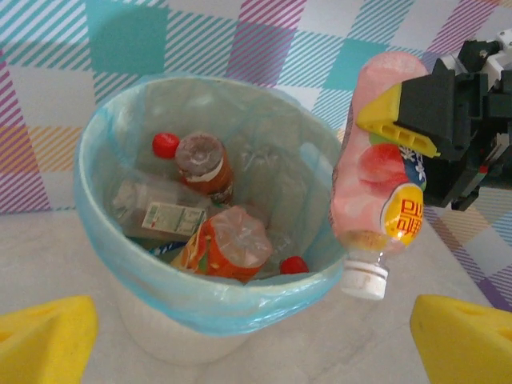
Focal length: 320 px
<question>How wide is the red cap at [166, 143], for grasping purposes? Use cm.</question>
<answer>Somewhere near 2.8 centimetres.</answer>
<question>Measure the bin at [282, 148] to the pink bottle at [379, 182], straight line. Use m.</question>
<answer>It comes to 0.204 metres.</answer>
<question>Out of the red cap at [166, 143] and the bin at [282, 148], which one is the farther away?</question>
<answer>My answer is the bin.</answer>
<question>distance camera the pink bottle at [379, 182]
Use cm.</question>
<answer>Somewhere near 21.9 centimetres.</answer>
